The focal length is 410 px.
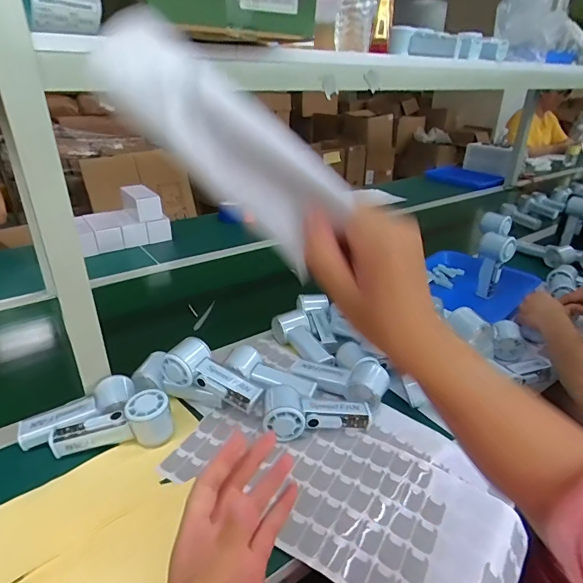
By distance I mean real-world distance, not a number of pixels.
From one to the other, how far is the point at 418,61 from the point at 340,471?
89.5 centimetres

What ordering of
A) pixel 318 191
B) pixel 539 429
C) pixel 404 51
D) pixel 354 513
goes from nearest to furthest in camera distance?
1. pixel 318 191
2. pixel 539 429
3. pixel 354 513
4. pixel 404 51

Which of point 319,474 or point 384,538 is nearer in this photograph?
point 384,538

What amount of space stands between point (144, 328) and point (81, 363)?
1.286 ft

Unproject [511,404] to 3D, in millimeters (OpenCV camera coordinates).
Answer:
(159, 81, 299)

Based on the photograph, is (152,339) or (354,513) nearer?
(354,513)

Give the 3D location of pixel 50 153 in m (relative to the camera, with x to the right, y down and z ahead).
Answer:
(-0.279, -0.159, 0.479)

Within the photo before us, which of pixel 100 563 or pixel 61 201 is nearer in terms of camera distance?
pixel 100 563

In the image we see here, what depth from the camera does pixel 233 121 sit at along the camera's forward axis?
0.252m

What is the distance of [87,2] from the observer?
453 millimetres

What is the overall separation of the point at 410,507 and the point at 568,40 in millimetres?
1658

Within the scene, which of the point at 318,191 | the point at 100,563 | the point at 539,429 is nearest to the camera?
the point at 318,191

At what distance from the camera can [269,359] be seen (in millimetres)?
740

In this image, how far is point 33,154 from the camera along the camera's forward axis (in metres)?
0.473

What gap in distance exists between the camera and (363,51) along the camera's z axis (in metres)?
0.857

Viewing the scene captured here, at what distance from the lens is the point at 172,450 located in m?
0.579

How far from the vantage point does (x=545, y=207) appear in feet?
5.408

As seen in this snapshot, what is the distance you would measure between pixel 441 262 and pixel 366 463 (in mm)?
731

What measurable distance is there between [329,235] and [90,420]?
486 millimetres

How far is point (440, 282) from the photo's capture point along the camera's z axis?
104.5cm

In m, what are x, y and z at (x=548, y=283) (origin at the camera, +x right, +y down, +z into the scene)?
(0.627, -0.019, 1.011)

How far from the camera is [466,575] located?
446 mm

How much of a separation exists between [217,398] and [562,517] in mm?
447
